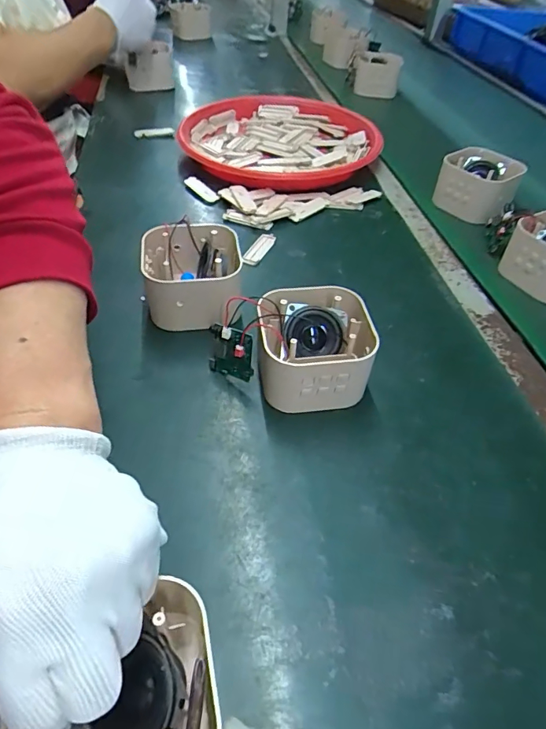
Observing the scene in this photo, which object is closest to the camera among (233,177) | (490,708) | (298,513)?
(490,708)

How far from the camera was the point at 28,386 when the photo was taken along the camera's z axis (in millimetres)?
215

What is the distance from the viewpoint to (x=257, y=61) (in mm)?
1077

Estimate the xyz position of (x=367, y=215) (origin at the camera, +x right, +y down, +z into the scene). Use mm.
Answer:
(117, -186, 582)

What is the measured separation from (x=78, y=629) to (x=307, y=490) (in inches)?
7.31

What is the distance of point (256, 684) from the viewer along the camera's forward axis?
25.1cm

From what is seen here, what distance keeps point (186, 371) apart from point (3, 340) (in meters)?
0.19

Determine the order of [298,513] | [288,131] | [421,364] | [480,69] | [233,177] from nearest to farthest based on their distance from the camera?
[298,513]
[421,364]
[233,177]
[288,131]
[480,69]

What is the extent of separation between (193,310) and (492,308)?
300 millimetres

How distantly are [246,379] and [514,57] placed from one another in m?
1.04

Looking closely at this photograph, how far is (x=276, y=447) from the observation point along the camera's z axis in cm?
35.4

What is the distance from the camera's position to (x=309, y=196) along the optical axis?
0.61 m

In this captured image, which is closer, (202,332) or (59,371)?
(59,371)

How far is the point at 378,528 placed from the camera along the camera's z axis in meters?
0.31

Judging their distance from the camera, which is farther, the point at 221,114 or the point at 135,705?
the point at 221,114

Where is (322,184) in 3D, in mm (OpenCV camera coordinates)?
(64, -233, 606)

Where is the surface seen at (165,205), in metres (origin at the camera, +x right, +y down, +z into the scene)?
(-0.140, -0.207, 0.609)

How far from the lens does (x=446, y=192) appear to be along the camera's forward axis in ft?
1.97

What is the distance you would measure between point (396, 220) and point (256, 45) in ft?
2.97

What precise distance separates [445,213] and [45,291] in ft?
1.76

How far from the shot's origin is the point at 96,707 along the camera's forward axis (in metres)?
0.17

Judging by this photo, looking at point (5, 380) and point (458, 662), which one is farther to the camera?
point (458, 662)

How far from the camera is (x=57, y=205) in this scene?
26.4 centimetres
